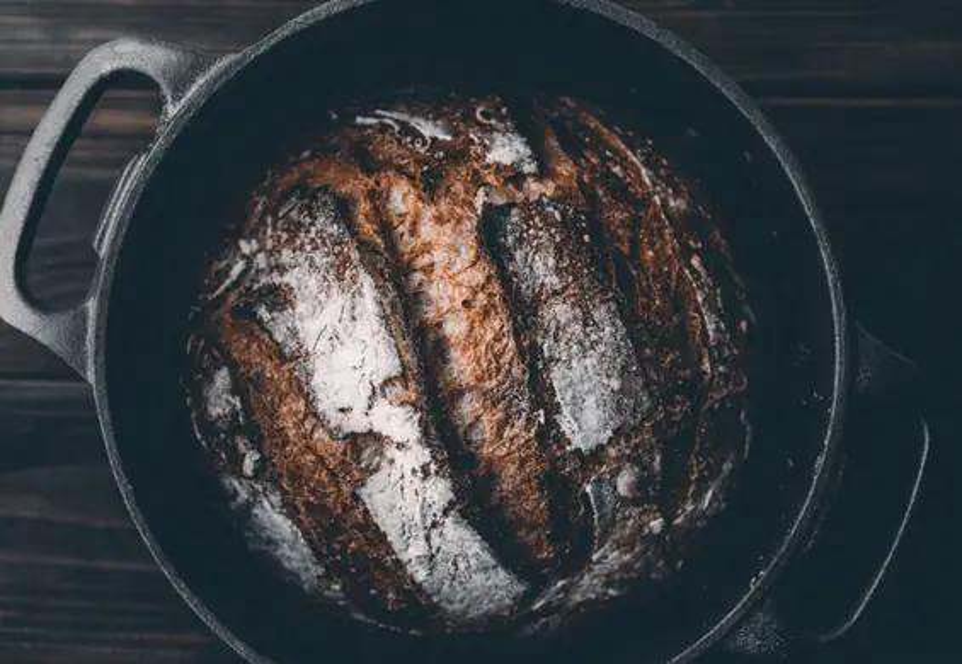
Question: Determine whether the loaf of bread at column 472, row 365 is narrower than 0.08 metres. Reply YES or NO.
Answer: NO

